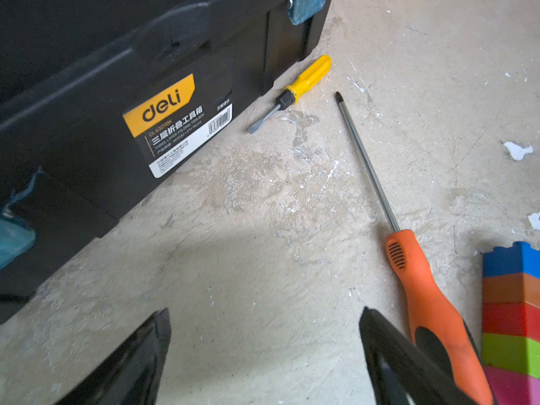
How much reach is still needed along the approach axis to get level with the blue brick located at [520, 259]? (in cm) Number only. 6.3
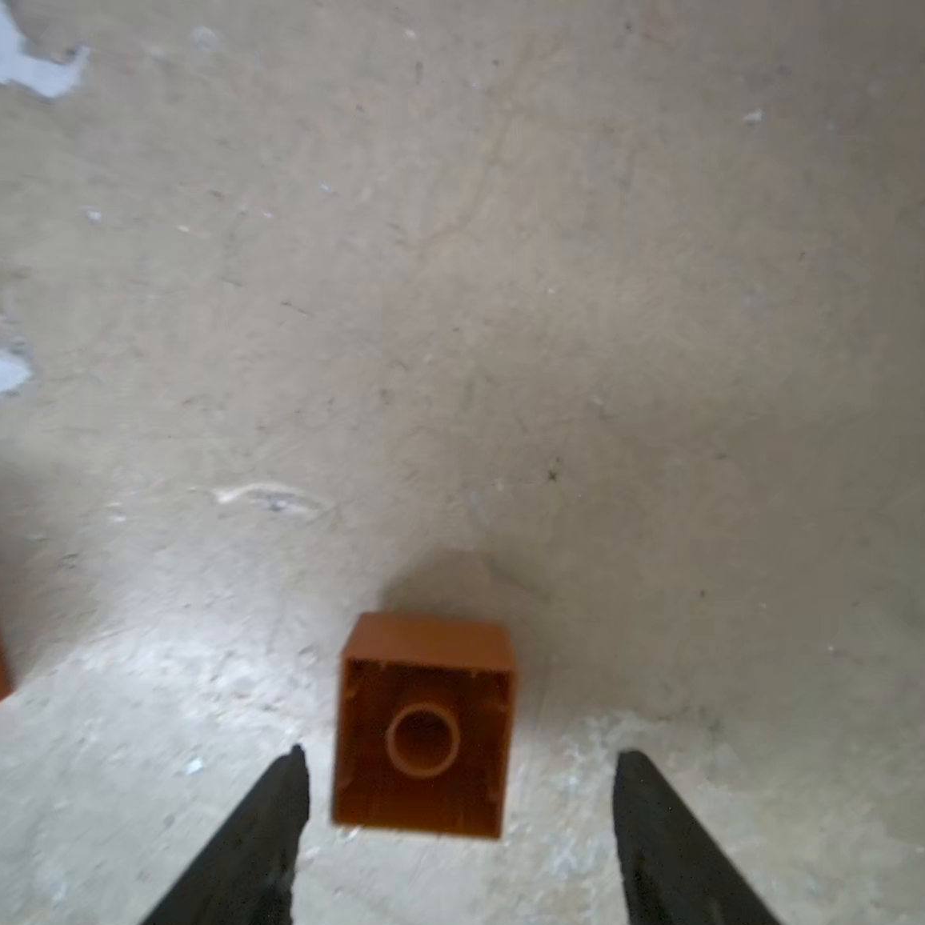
How much reach is still needed along the approach axis to get level with the orange-brown cube located at [430, 671]? (in cm) Number only. 1.7
